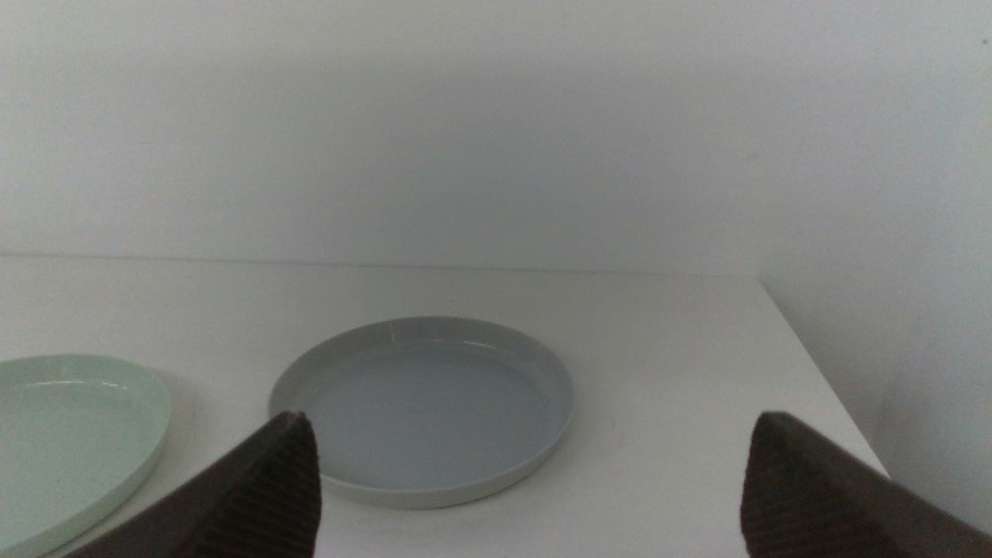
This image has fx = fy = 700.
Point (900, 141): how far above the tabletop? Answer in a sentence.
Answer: Point (900, 141) is 13.4 cm above the tabletop.
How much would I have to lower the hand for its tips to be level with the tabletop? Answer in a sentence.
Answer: To bring its tips level with the tabletop, the hand must descend 18.0 cm.
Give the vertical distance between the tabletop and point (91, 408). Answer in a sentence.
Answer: Measured up from the tabletop, point (91, 408) is at 0.0 cm.
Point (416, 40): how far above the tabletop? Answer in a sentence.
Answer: Measured up from the tabletop, point (416, 40) is at 20.3 cm.
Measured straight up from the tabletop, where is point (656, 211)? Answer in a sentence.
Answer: Relative to the tabletop, the height of point (656, 211) is 6.5 cm.
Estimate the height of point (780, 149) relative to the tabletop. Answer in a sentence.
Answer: Point (780, 149) is 12.4 cm above the tabletop.
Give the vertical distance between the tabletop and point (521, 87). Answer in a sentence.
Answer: Measured up from the tabletop, point (521, 87) is at 16.9 cm.
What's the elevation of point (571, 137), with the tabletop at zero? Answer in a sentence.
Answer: Measured up from the tabletop, point (571, 137) is at 12.8 cm.
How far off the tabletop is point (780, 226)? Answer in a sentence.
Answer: Point (780, 226) is 5.4 cm above the tabletop.
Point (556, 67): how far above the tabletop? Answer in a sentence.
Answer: Measured up from the tabletop, point (556, 67) is at 18.5 cm.
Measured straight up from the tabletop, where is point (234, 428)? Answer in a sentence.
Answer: Measured up from the tabletop, point (234, 428) is at 0.0 cm.
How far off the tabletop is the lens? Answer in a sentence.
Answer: The lens's height over the tabletop is 25.8 cm.
